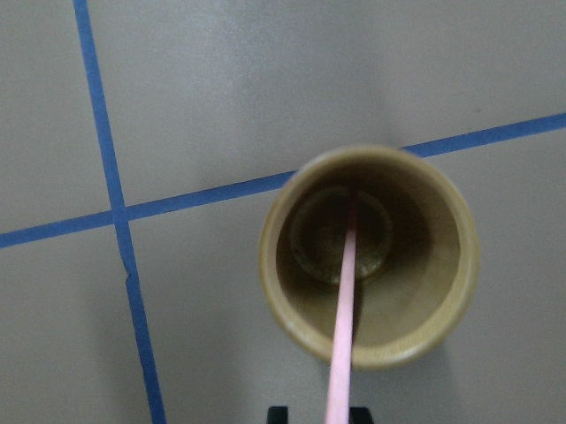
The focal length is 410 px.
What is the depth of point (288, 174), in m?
0.284
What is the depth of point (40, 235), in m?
0.290
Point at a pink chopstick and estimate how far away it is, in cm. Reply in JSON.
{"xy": [339, 384], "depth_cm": 13.0}
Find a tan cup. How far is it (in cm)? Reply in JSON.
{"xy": [425, 308], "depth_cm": 16.8}
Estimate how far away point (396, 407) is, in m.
0.277
